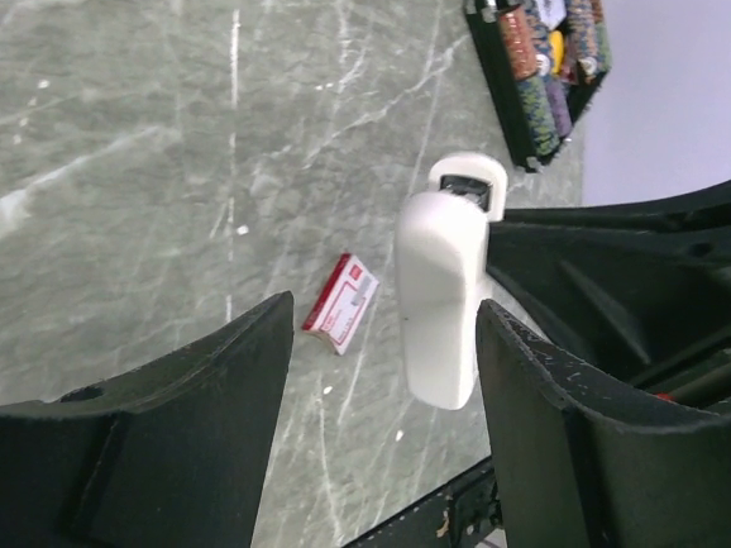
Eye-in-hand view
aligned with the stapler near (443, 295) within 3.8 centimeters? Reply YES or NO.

YES

